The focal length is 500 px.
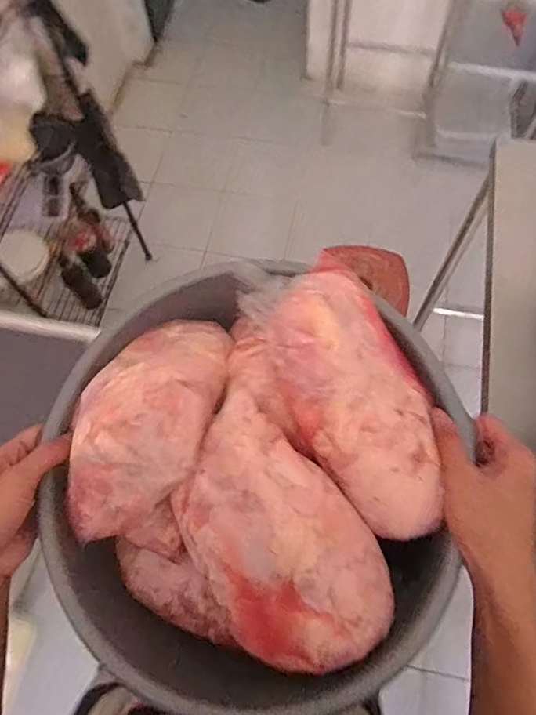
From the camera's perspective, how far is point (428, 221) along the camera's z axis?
1883 millimetres

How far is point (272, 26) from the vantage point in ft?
7.38

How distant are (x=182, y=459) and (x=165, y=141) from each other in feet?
6.75

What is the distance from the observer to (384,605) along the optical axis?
1.251 feet

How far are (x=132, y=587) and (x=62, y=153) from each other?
1.20 metres

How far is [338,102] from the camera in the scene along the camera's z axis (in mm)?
1997

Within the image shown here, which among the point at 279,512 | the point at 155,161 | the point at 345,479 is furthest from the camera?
the point at 155,161

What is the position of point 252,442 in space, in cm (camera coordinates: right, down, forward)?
(-1.1, 5.9, 34.9)

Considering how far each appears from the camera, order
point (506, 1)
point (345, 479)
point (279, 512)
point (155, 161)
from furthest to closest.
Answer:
point (155, 161)
point (506, 1)
point (345, 479)
point (279, 512)

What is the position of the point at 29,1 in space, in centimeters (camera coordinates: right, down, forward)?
(-51.3, -76.5, 107.9)

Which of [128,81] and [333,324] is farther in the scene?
[128,81]

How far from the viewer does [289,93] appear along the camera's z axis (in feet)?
7.02

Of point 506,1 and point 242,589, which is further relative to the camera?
point 506,1

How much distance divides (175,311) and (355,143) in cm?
177.3

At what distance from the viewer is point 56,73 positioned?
119.7 cm

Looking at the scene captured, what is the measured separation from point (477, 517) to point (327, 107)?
200.0cm

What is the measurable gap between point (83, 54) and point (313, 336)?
1.21m

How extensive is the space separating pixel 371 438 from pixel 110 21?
231.7 centimetres

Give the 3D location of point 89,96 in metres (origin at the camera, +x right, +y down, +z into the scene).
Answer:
(-0.458, -0.669, 1.287)

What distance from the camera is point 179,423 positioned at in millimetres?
382

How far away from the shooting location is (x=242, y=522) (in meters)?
0.36

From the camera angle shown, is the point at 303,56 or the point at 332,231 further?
the point at 303,56

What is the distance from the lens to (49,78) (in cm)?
119.4
